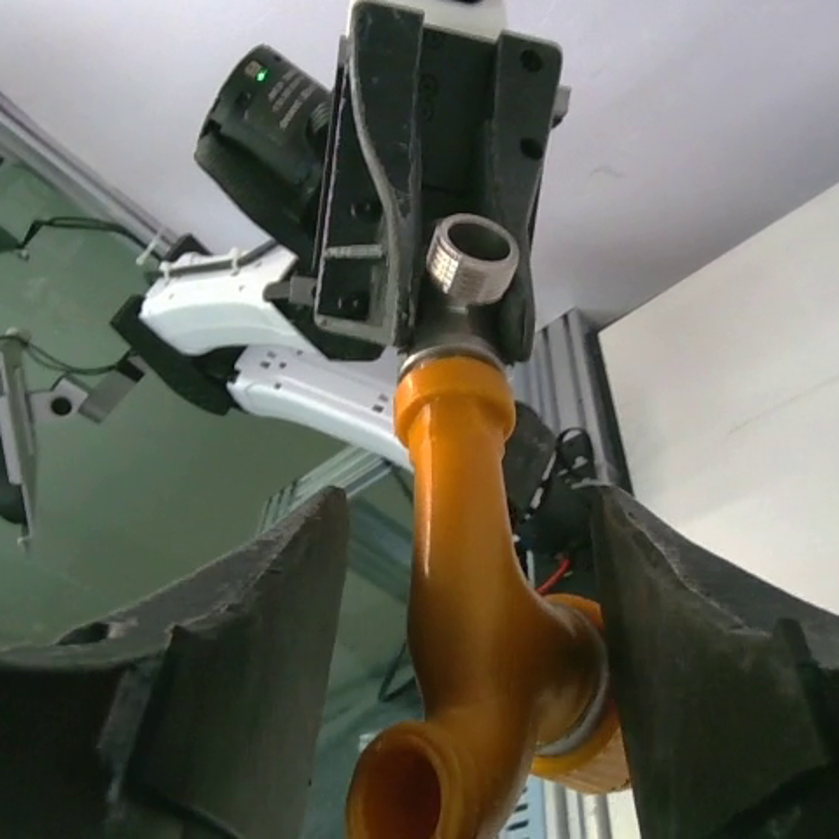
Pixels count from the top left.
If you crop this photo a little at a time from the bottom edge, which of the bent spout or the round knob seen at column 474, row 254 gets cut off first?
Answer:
the bent spout
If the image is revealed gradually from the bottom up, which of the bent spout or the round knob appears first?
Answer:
the bent spout
